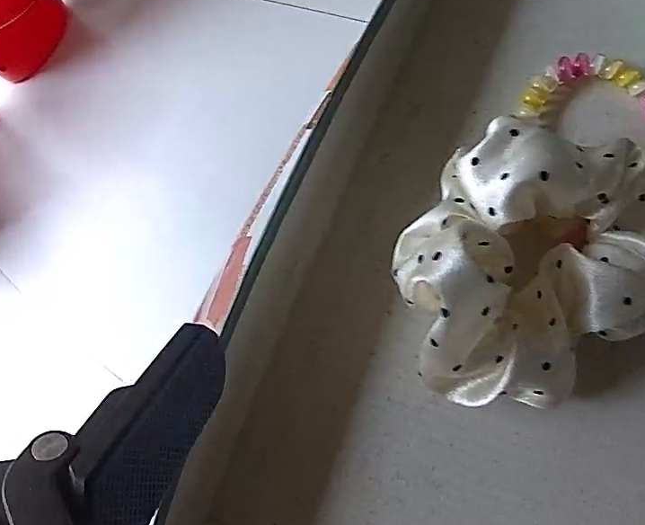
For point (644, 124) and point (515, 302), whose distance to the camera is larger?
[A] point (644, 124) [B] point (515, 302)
A
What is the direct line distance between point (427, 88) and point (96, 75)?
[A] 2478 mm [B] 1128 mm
B
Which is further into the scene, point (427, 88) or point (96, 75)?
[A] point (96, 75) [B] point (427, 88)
A
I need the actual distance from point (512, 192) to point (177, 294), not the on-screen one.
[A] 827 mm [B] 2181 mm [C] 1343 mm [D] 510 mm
A
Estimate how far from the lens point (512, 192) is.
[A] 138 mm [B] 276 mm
A
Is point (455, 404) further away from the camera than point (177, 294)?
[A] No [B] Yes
A
